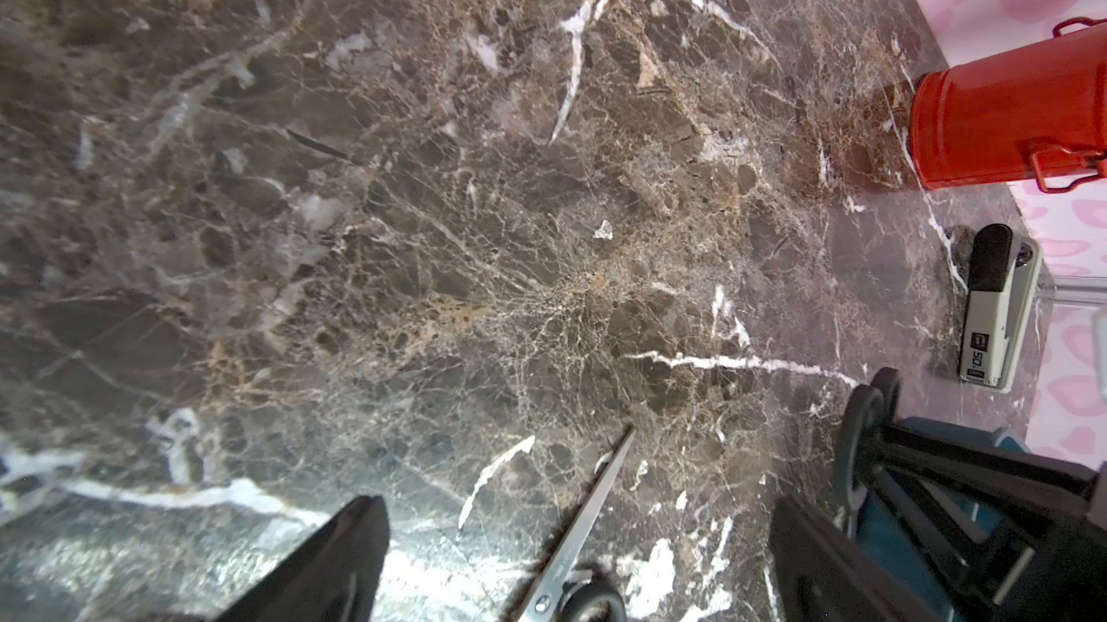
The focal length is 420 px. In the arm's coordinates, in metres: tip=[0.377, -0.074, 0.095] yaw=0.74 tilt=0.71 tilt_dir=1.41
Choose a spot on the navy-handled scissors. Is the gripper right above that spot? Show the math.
Navy-handled scissors: at (547, 598)
Spot straight below the gripper: (461, 413)
Gap right in the image ≈ 0.035 m
Gap up in the image ≈ -0.083 m
Image right, in the arm's axes = (cos(yaw), sin(yaw)) = (cos(0.74), sin(0.74)) = (0.738, 0.674)
Image up, in the arm's axes = (-sin(yaw), cos(yaw)) = (-0.674, 0.738)
Move = gap right × image right + gap up × image up = 0.035 × (0.738, 0.674) + (-0.083) × (-0.674, 0.738) = (0.082, -0.038) m
Goal = tip + move = (0.377, -0.074) + (0.082, -0.038) = (0.459, -0.112) m
Length of the move = √(0.082² + (-0.038)²) = 0.090 m
Lined up (within 0.02 m)? 0.090 ≥ 0.02, so no
